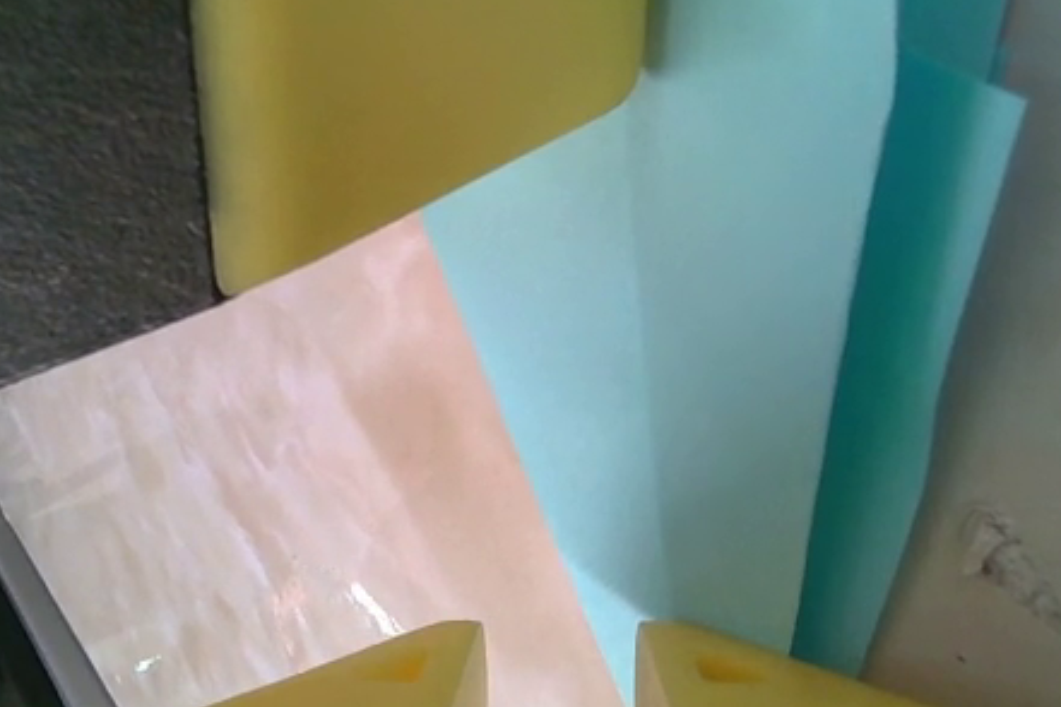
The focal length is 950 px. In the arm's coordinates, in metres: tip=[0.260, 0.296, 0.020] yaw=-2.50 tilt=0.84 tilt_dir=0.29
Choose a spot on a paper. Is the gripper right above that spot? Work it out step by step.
Paper: at (650, 272)
Where the gripper would land: (646, 621)
Offset right in the image ≈ 0.001 m
Offset up in the image ≈ 0.038 m
Image right, in the arm's axes = (cos(yaw), sin(yaw)) = (cos(-2.50), sin(-2.50)) = (-0.801, -0.598)
Image up, in the arm's axes = (-sin(yaw), cos(yaw)) = (0.598, -0.801)
Move = offset right × image right + offset up × image up = 0.001 × (-0.801, -0.598) + 0.038 × (0.598, -0.801) = (0.022, -0.031) m
Goal = tip + move = (0.260, 0.296) + (0.022, -0.031) = (0.282, 0.265) m
Length of the move = √(0.022² + (-0.031)²) = 0.038 m
Lined up (within 0.02 m)? 0.038 ≥ 0.02, so no
